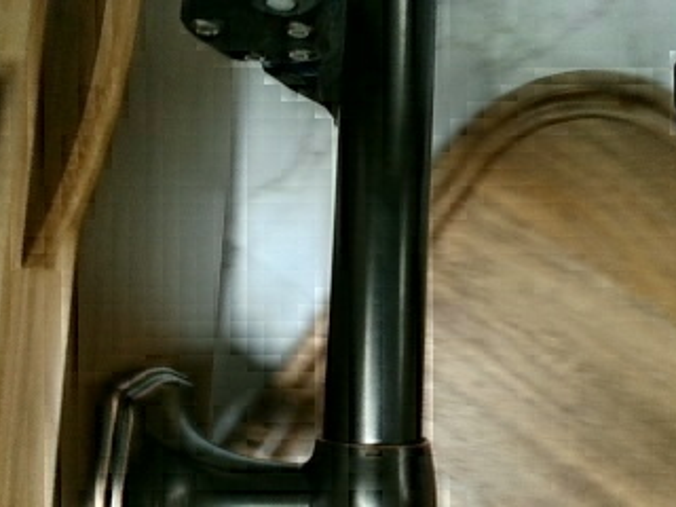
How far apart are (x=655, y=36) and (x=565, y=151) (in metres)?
0.06

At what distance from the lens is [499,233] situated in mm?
207

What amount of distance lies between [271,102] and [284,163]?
0.02 metres

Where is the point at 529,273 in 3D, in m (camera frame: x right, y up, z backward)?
(0.061, -0.006, -0.205)

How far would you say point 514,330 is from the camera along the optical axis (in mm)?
204

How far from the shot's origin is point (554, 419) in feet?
0.66

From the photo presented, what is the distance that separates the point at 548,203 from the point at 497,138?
0.03 m

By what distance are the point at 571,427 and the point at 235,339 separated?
0.367 ft

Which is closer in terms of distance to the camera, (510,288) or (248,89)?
(510,288)

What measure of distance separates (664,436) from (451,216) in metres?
0.10

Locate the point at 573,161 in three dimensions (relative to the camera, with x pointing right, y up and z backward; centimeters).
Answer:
(7.7, 3.0, -20.8)

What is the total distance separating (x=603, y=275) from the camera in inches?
8.01

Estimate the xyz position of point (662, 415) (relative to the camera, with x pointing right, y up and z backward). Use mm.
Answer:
(101, -50, -197)

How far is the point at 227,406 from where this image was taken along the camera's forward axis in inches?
8.59

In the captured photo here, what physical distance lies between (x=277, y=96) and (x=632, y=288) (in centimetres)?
13.6

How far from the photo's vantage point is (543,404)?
0.20 metres

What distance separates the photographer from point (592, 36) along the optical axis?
22.1 cm

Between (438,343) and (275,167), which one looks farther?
(275,167)

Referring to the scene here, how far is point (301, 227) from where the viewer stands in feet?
0.73

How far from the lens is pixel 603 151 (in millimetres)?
207
